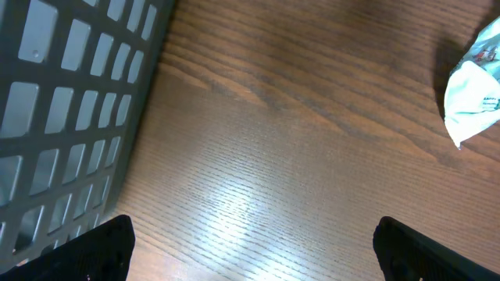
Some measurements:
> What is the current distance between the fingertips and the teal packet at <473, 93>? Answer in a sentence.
Measured at the fingertips, my distance to the teal packet at <473, 93> is 21.5 centimeters.
